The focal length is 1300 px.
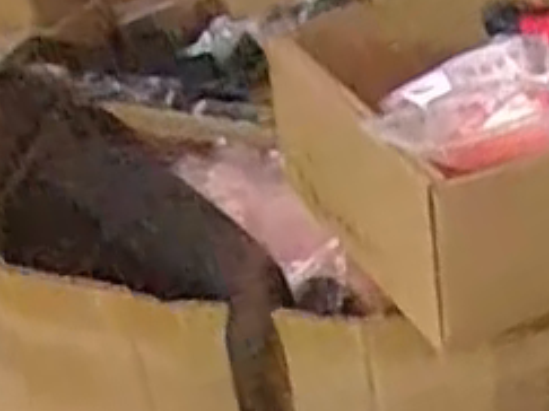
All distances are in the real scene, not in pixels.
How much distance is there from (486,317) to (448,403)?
8.0cm

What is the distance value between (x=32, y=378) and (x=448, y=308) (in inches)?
12.08

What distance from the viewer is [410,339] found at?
0.71m

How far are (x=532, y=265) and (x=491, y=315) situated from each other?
37mm

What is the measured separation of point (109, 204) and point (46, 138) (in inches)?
2.89

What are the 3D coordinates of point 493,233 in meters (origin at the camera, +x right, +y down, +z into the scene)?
(0.111, 0.014, 0.651)

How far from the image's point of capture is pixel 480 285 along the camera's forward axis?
26.57 inches

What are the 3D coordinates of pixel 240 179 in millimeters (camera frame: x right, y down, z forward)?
(-24, -19, 966)

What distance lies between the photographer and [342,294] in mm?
863

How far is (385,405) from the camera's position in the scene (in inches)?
29.61

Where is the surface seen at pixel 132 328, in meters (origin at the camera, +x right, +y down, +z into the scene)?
(-0.084, 0.073, 0.785)

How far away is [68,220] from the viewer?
3.442 ft

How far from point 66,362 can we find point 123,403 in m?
0.05

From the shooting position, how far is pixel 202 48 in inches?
41.22

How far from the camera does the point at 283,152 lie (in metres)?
0.94

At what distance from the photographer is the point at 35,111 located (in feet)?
3.44

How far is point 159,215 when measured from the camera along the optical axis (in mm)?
1011

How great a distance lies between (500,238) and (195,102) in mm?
412
